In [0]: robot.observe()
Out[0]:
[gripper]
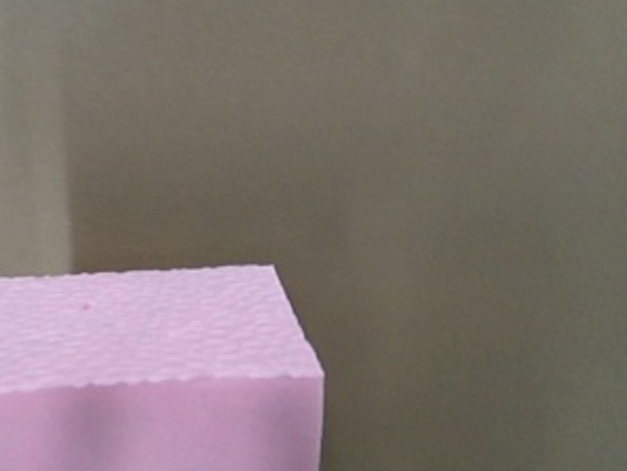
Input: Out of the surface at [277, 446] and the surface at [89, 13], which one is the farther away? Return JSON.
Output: {"estimate": "surface at [89, 13]"}
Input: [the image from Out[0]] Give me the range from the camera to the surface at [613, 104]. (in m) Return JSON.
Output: {"estimate_m": 0.227}
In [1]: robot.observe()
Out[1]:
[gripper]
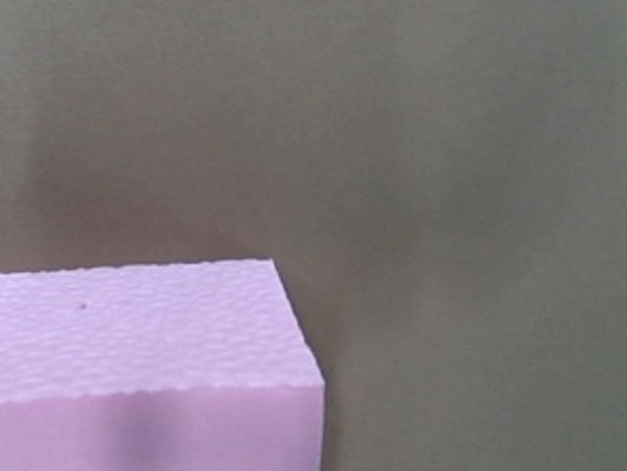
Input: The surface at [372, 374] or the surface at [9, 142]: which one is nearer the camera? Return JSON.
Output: {"estimate": "surface at [9, 142]"}
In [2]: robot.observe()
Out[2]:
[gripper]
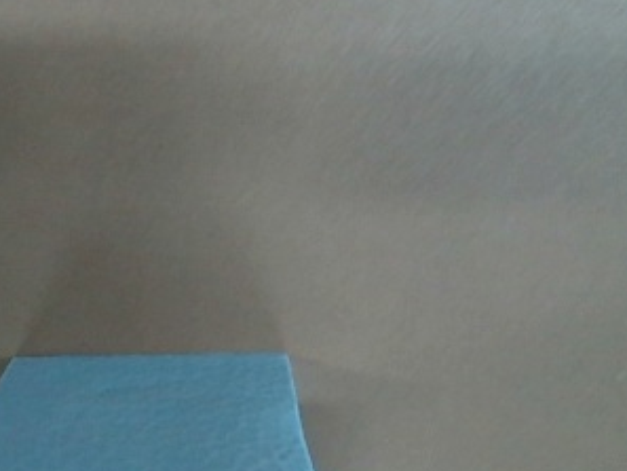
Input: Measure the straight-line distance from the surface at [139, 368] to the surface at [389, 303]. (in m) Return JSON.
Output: {"estimate_m": 0.054}
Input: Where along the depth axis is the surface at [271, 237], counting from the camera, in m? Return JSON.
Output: {"estimate_m": 0.170}
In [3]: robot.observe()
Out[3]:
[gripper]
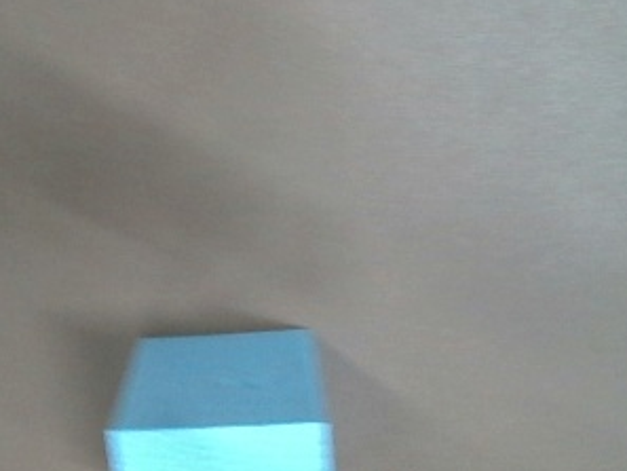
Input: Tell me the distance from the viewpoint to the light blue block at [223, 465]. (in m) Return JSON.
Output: {"estimate_m": 0.238}
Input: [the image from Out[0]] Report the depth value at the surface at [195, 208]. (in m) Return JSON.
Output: {"estimate_m": 0.215}
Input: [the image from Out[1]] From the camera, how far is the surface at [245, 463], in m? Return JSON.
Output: {"estimate_m": 0.119}
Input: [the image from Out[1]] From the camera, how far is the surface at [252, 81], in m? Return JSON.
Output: {"estimate_m": 0.160}
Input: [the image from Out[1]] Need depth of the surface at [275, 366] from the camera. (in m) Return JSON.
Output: {"estimate_m": 0.121}
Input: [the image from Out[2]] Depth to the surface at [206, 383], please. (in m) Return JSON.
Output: {"estimate_m": 0.158}
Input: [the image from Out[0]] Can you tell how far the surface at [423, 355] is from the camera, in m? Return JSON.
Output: {"estimate_m": 0.236}
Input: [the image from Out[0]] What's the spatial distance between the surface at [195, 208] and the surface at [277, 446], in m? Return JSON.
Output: {"estimate_m": 0.106}
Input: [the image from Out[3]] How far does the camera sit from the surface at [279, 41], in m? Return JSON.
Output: {"estimate_m": 0.252}
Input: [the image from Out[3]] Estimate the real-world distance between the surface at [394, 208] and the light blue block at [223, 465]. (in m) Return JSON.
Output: {"estimate_m": 0.097}
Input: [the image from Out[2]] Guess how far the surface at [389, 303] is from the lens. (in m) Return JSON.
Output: {"estimate_m": 0.177}
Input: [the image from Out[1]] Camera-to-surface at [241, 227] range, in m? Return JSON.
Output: {"estimate_m": 0.168}
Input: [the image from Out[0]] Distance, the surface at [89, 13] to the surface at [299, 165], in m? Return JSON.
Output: {"estimate_m": 0.067}
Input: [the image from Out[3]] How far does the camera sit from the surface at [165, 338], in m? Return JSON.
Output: {"estimate_m": 0.282}
